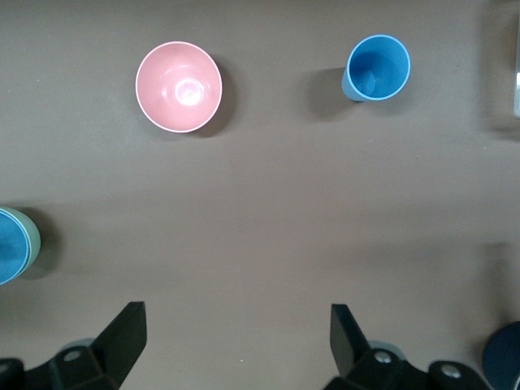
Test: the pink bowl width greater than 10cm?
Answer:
yes
